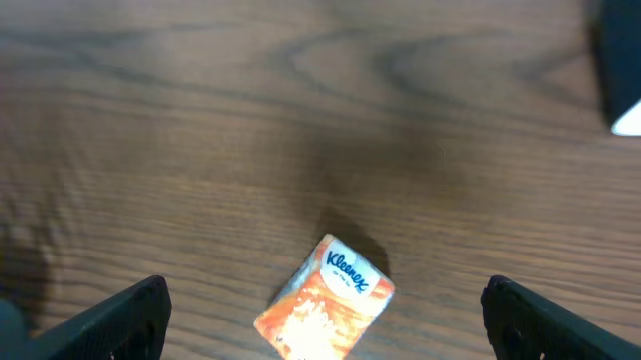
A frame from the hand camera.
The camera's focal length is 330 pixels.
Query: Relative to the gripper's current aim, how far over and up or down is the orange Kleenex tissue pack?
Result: Right 0.8 centimeters, down 7.2 centimeters
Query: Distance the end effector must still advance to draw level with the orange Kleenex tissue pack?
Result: ~7.0 centimeters
